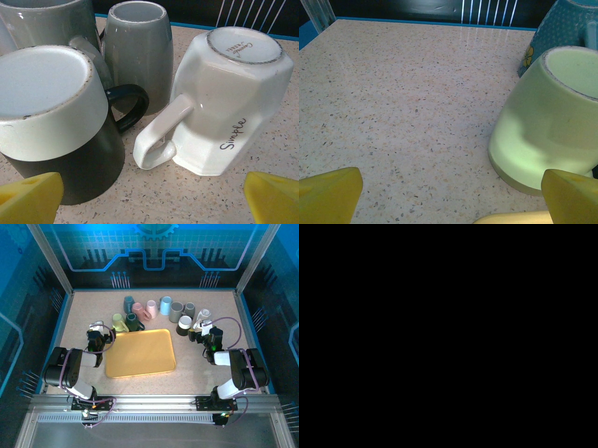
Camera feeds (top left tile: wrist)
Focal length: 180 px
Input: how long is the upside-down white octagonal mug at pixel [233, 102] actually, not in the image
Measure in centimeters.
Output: 12.3 centimetres
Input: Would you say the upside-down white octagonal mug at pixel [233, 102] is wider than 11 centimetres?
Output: no
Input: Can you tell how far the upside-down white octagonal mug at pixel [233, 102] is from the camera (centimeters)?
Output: 10.5 centimetres
